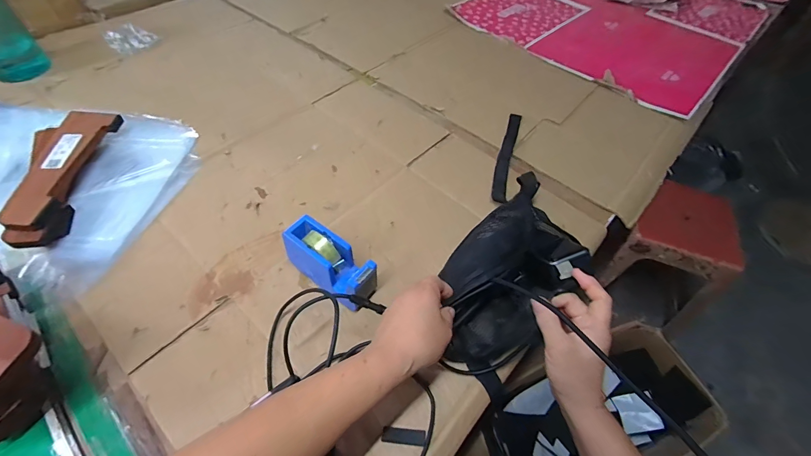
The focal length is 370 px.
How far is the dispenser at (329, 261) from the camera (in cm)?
48.5
